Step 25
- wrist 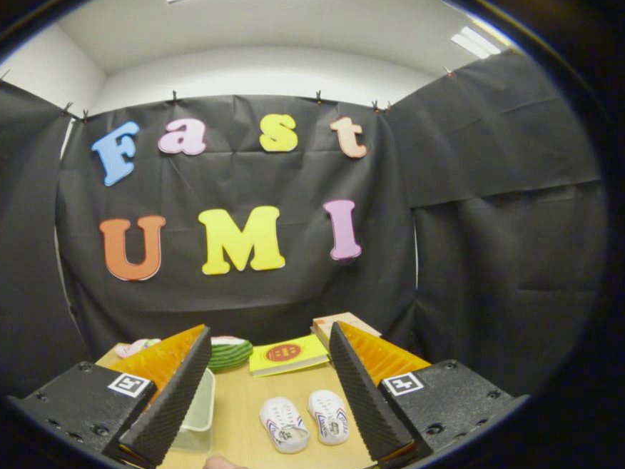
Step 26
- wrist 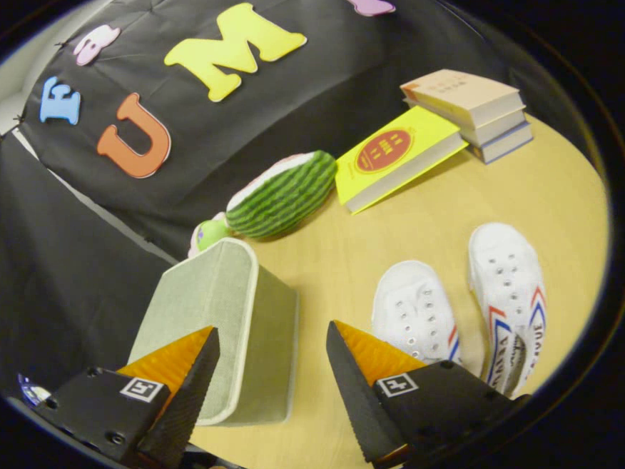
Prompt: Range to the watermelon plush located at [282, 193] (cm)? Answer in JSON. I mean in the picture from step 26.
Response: {"answer_cm": 44.3}

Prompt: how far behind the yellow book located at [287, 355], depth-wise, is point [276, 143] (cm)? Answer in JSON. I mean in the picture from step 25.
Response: {"answer_cm": 32.0}

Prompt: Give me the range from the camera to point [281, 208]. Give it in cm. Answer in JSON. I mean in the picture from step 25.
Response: {"answer_cm": 100.7}

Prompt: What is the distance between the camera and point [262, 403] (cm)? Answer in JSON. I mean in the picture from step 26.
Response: {"answer_cm": 18.6}

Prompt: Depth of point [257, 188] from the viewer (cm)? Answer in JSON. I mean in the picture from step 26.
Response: {"answer_cm": 45.1}

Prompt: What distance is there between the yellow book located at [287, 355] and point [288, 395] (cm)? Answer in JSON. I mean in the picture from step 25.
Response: {"answer_cm": 19.3}

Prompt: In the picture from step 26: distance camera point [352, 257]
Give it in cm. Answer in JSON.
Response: {"answer_cm": 36.8}

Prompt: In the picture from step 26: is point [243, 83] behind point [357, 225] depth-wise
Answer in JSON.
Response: {"answer": true}

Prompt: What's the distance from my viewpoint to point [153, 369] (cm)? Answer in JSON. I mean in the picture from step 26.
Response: {"answer_cm": 6.8}

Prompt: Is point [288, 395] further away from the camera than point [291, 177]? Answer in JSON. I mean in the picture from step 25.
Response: {"answer": false}

